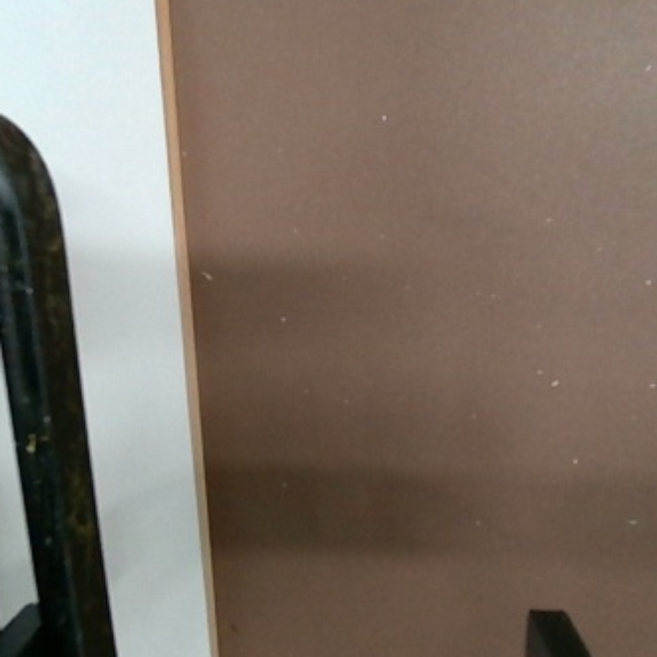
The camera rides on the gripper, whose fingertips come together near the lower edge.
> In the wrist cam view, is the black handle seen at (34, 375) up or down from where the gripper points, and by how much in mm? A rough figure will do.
64 mm up.
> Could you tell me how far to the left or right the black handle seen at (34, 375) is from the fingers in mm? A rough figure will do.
38 mm left.
